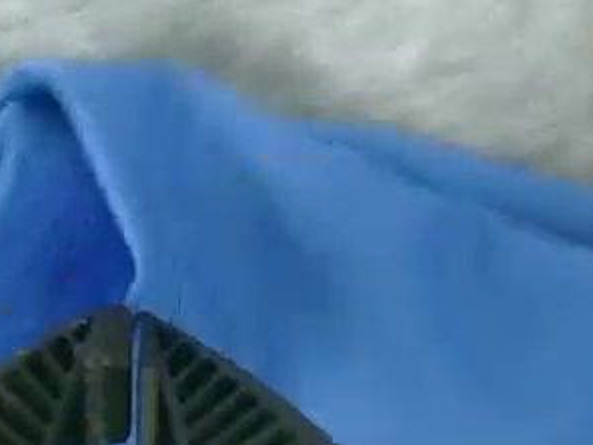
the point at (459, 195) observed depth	0.185 m
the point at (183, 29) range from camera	0.174 m
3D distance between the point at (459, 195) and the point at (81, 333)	0.090 m
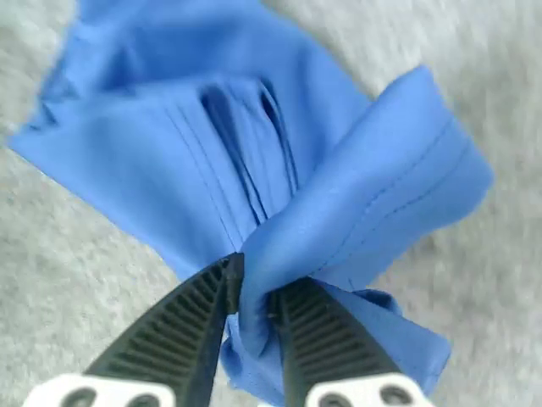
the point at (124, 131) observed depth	0.179 m
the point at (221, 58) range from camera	0.172 m
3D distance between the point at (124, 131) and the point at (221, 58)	0.056 m
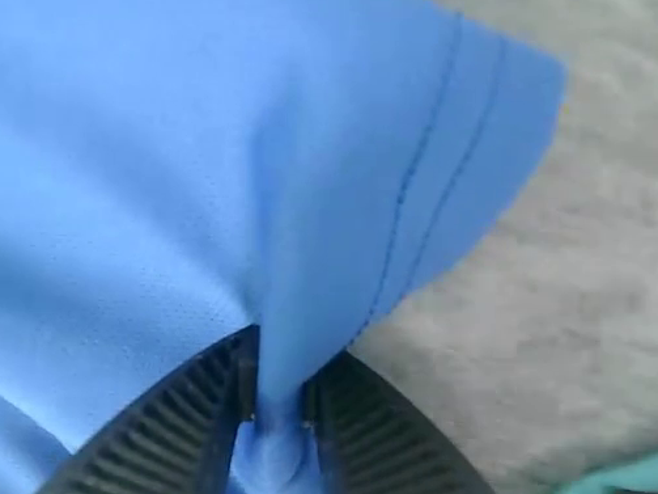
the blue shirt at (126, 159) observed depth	0.117 m
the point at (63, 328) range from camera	0.134 m
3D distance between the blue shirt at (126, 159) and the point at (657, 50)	0.103 m
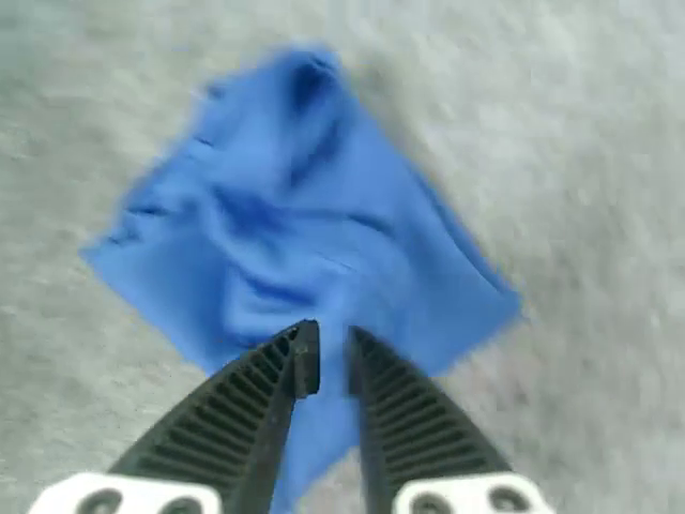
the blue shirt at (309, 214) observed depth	0.208 m
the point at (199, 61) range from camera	0.194 m
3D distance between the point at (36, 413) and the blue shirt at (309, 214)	0.156 m
